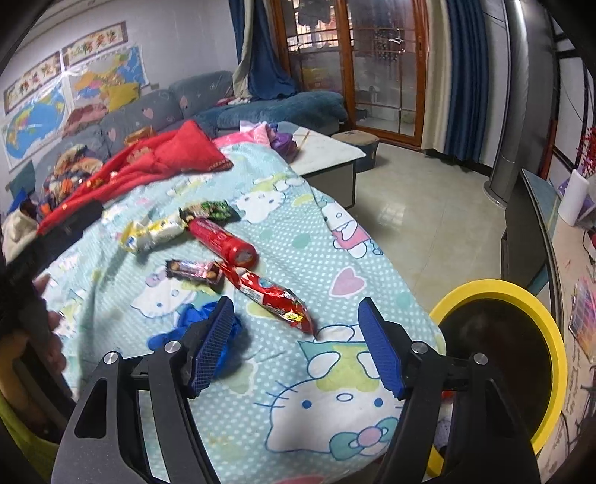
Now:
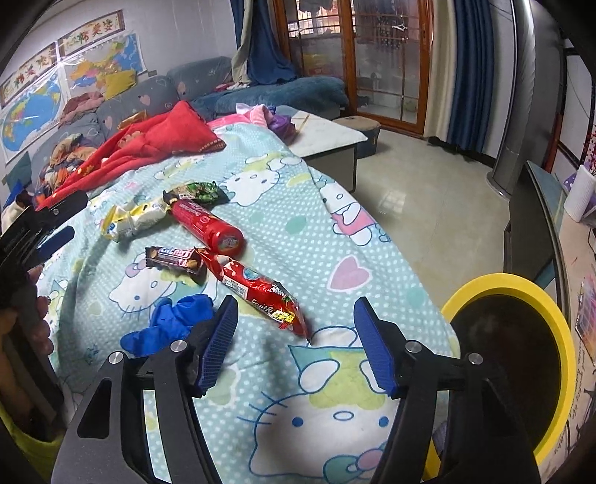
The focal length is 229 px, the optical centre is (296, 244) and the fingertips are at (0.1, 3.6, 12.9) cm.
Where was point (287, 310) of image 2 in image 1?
[297, 311]
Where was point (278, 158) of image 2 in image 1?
[283, 179]
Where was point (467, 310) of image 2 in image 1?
[457, 312]
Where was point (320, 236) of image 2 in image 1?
[322, 250]
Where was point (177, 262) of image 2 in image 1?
[198, 273]
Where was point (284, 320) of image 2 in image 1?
[294, 320]
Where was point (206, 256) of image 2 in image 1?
[225, 268]
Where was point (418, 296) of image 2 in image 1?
[406, 299]
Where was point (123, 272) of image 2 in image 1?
[143, 282]
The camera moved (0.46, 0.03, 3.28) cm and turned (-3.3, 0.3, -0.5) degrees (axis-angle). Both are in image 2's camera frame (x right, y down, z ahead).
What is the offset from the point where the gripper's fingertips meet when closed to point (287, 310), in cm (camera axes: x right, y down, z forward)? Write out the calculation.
Same point in image 1: (297, 311)
Lens distortion: small
Corrected for the turn = (297, 311) rotated by (3.3, -0.3, 0.5) degrees = (295, 297)
Shift in y = 297 - 310 = -13 px
Pixels from centre = 297 - 244 = 53 px
Depth = (focal length · move down - pixels from centre · move ahead) / shift = (229 · 0.03 - 53 · 3.28) / (-13) = (6.87 - 173.84) / (-13) = -166.97 / (-13) = 12.8 cm
Right of the camera = (x - centre x) · depth / focal length = (287 - 296) · 12.8 / 229 = -0.5 cm
Down from the camera = (y - centre y) · depth / focal length = (310 - 244) · 12.8 / 229 = 3.7 cm
From the fingertips = (right, down, depth) - fingertips = (-0.5, 3.7, 12.8) - (0.1, 3.6, 12.9) = (-0.6, 0.1, -0.1) cm
Is that point where the fingertips would close? yes
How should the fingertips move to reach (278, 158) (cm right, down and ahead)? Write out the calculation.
Same point in image 1: (283, 179)
Lens distortion: small
Corrected for the turn = (283, 179) rotated by (3.3, -0.3, 0.5) degrees = (282, 164)
Shift in y = 164 - 158 = 6 px, too small to triangulate
Estimated depth ≈ 30.8 cm
Right of the camera ≈ -2.6 cm
Down from the camera ≈ -12.2 cm
From the fingertips = (right, down, depth) - fingertips = (-2.6, -12.2, 30.8) - (0.1, 3.6, 12.9) = (-2.7, -15.8, 17.9) cm
Is that point where the fingertips would close? no
